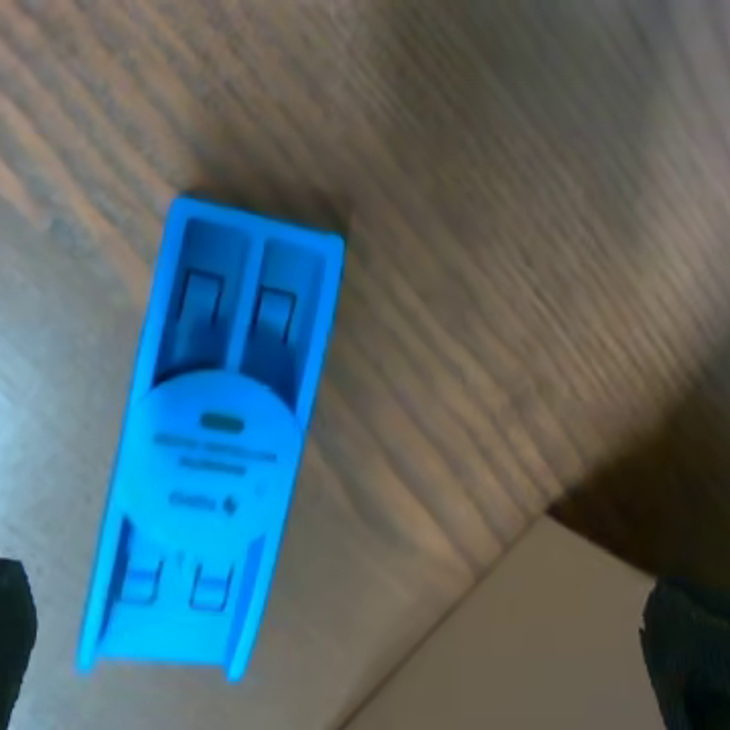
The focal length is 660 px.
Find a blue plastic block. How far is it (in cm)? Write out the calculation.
Position in the image: (250, 270)
Opposite edges: (166, 659), (261, 217)
Span in pixels = √((261 − 166)² + (659 − 217)²) = 452 px
Physical span ≈ 14.3 cm
Distance = focal length × physical span ÷ span in pixels = 660 × 14.3 ÷ 452 = 20.9 cm
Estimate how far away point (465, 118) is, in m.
0.222
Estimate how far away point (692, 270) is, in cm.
25.7
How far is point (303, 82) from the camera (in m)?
0.205
